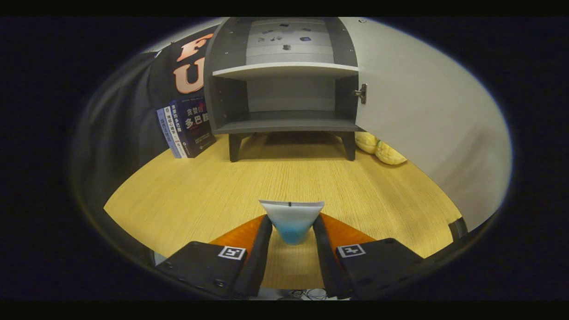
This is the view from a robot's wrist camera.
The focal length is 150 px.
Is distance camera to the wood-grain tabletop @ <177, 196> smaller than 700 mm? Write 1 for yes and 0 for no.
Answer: 1
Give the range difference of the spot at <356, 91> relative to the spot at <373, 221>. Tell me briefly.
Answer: Around 119 mm, I think.
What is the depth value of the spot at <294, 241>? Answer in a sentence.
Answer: The spot at <294, 241> sits about 141 mm away.
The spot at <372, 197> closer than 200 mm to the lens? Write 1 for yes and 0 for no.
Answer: 0
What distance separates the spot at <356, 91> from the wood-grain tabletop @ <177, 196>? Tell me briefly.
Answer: Somewhere around 542 mm.
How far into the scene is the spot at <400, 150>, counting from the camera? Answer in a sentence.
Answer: The spot at <400, 150> sits about 204 mm away.
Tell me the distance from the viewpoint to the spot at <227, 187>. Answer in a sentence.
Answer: It's roughly 319 mm from the lens.
